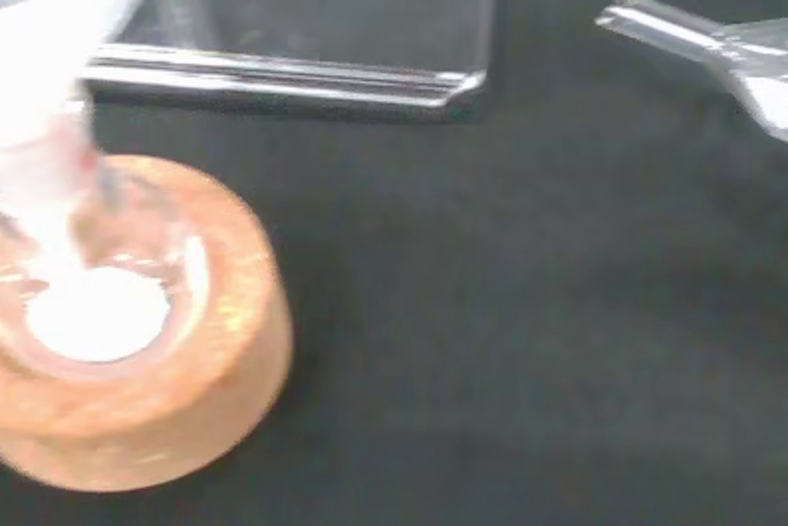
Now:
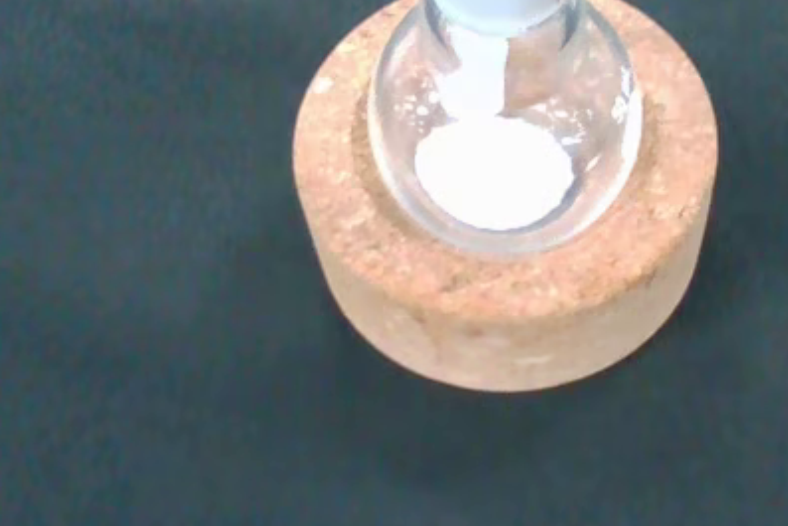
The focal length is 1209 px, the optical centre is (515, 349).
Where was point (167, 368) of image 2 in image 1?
out of view
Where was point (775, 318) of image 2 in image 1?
[354, 390]
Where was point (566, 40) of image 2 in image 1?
[114, 211]
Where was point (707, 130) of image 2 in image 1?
[259, 256]
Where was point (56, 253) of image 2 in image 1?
out of view
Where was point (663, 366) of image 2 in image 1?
[270, 444]
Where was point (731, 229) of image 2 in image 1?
[313, 327]
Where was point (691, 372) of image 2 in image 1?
[292, 444]
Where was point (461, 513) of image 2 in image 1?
out of view
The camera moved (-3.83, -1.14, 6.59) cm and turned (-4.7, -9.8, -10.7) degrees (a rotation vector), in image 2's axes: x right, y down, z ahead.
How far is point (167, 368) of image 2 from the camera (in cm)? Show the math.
Same point in image 1: out of view, so can't triangulate
Estimated depth ≈ 23.5 cm
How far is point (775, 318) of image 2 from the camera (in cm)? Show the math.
Same point in image 1: (354, 390)
Lens distortion: small
Without the rotation = (354, 390) rotated by (4.7, 9.8, 10.7) degrees = (565, 280)
Shift in x = 565 - 775 = -210 px
Pixels from centre = 565 - 515 = 50 px
Depth = (focal length * move right - pixels from centre * move ahead) / shift = (1209 * (-3.83) - 50 * 6.59) / (-210) = (-4630.47 - 329.5) / (-210) = -4959.97 / (-210) = 23.6 cm
